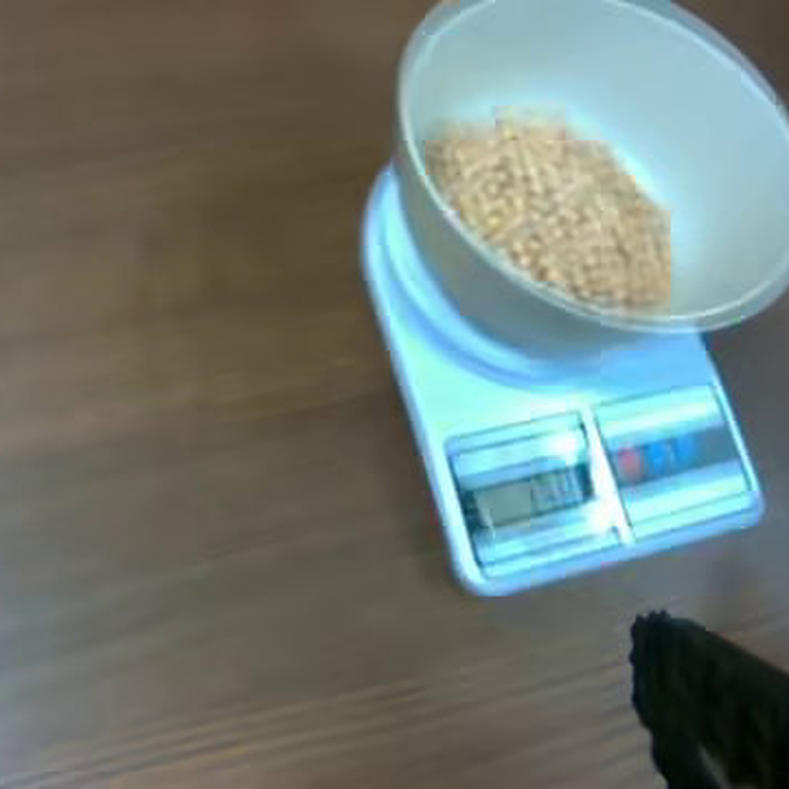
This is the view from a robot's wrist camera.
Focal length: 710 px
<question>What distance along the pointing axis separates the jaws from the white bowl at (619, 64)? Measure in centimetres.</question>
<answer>28.7 cm</answer>
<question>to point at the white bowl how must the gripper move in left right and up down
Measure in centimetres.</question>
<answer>13.6 cm right and 6.6 cm up</answer>
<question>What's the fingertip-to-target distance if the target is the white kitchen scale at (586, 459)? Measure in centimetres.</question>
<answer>24.6 cm</answer>
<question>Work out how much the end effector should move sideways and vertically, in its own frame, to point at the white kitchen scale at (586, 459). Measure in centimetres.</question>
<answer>11.6 cm right and 9.0 cm down</answer>
